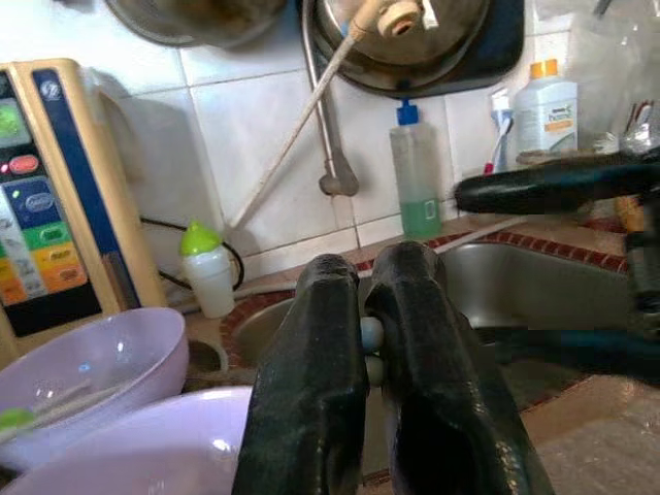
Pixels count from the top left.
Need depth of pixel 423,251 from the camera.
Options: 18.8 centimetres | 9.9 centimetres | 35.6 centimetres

9.9 centimetres

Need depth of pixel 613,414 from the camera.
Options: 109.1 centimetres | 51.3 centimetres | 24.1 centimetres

24.1 centimetres

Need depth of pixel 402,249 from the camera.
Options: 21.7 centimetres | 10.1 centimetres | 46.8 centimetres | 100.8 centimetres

10.1 centimetres

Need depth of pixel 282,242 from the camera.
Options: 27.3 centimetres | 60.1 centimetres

60.1 centimetres

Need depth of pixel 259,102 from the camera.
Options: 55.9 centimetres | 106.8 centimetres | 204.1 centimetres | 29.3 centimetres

55.9 centimetres

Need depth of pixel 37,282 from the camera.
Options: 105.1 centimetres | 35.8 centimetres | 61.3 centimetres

35.8 centimetres

